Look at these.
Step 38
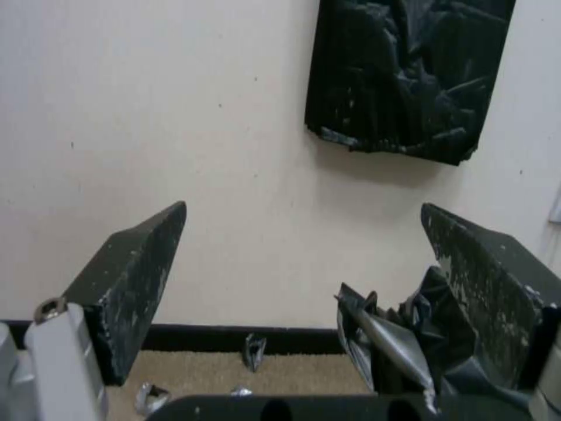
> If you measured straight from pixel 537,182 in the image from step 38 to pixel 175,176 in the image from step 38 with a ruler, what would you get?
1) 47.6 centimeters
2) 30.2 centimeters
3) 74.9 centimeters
3)
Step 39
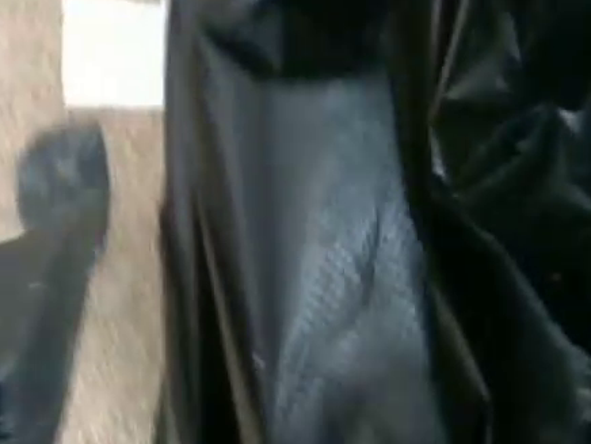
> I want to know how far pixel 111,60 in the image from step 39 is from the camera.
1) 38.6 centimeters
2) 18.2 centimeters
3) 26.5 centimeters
1)
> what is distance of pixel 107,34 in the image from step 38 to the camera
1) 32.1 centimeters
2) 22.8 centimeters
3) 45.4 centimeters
3)
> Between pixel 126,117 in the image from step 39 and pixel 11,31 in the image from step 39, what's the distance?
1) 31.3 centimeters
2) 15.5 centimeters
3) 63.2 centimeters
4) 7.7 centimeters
4)
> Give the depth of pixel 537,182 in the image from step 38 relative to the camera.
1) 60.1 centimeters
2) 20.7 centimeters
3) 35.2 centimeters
1)
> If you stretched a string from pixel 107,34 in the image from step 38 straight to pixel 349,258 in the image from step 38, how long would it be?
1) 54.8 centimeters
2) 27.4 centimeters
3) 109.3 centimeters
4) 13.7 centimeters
1)
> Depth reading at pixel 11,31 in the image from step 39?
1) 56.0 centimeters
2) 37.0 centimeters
2)
